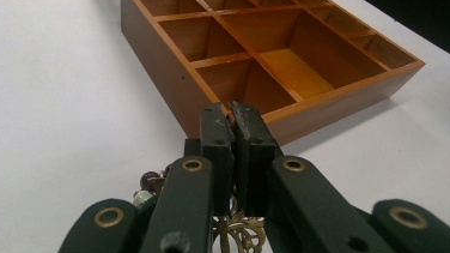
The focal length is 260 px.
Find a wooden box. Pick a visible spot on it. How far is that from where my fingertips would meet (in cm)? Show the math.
Where the fingertips would meet: at (223, 136), depth ≈ 11.2 cm
Wooden box: at (278, 49), depth ≈ 32.3 cm
Ahead = object depth - fingertip depth = 32.3 - 11.2 = 21.1 cm
Right of the fingertips ≈ 8.9 cm
Down from the fingertips ≈ -9.5 cm
Distance = √(ahead² + right² + down²) = √(21.1² + 8.9² + (-9.5)²) = 24.8 cm
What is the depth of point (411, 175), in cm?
22.8
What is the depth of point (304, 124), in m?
0.206
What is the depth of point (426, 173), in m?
0.233
